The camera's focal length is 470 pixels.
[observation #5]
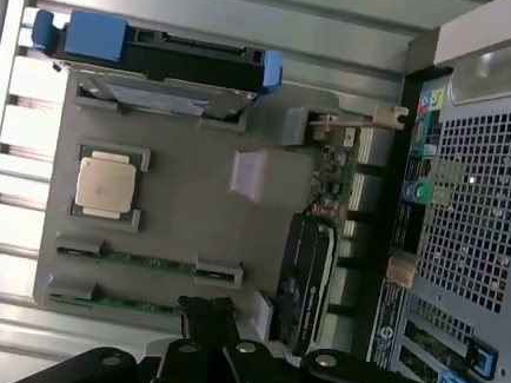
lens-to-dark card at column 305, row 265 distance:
31.1 cm
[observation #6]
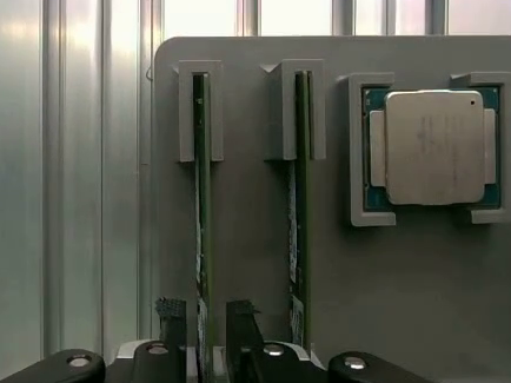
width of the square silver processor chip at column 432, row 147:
3.9 cm
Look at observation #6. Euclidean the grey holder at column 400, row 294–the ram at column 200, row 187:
9.5 cm
